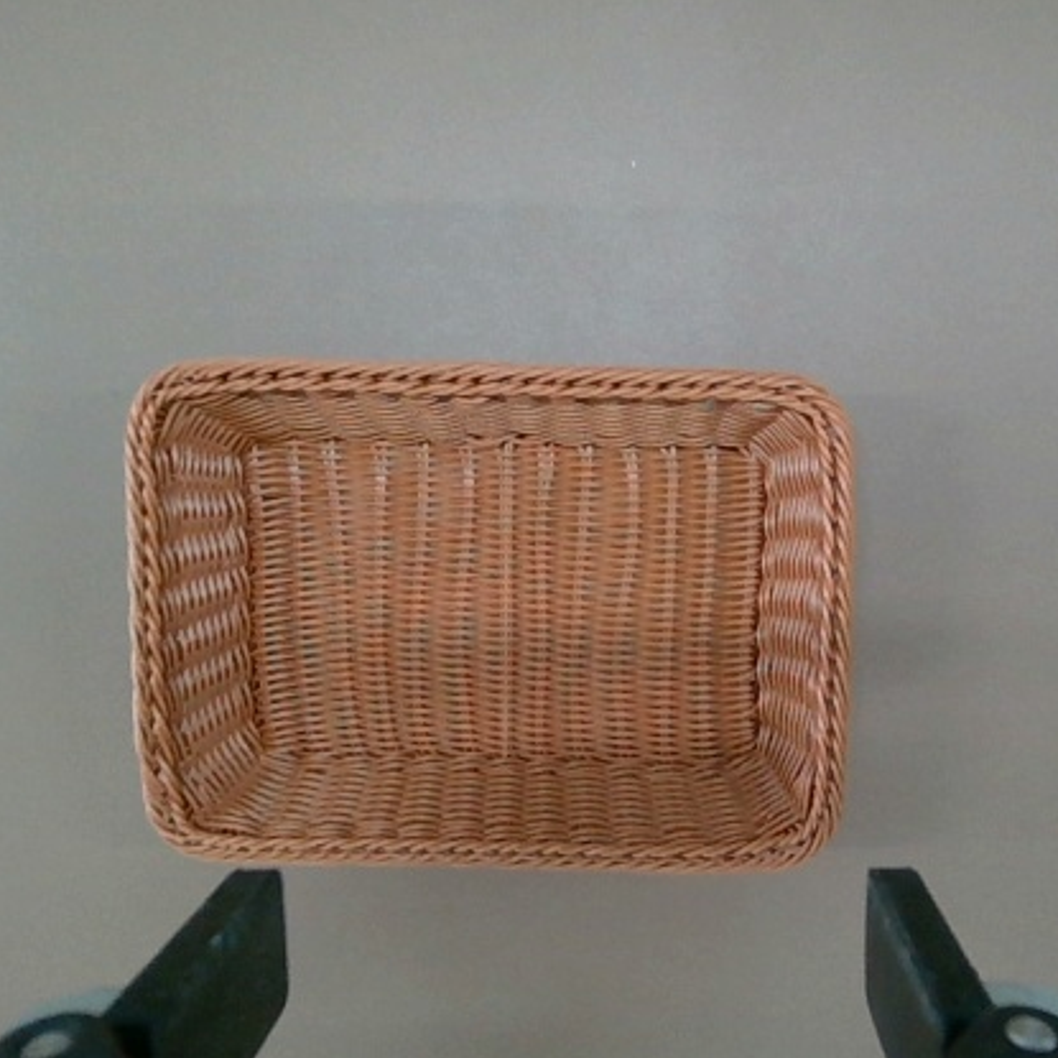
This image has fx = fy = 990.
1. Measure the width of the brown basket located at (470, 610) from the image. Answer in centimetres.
~23.7 cm.
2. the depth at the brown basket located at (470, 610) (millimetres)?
~526 mm.
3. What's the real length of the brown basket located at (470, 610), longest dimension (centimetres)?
~33.5 cm.
